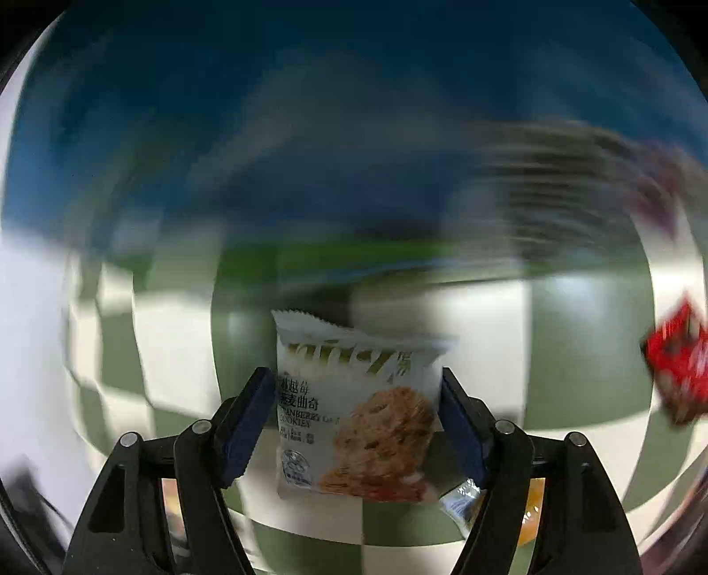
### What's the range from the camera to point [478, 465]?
6.3 cm.

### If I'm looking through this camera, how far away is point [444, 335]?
8.8 cm.

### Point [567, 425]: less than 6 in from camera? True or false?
True.

